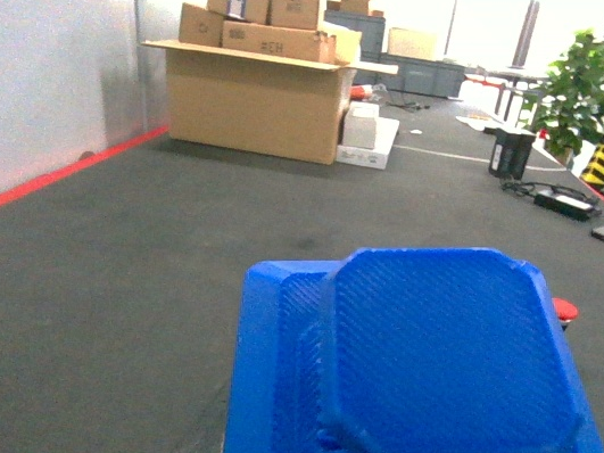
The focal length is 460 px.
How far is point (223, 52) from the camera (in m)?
1.082
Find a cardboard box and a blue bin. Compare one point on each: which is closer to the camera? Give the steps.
Cardboard box: at (296, 9), depth ≈ 115.2 cm
Blue bin: at (358, 445), depth ≈ 5.9 cm
Comparison: 5.9 < 115.2
Answer: blue bin
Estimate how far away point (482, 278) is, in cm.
6.9
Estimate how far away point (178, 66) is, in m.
1.153
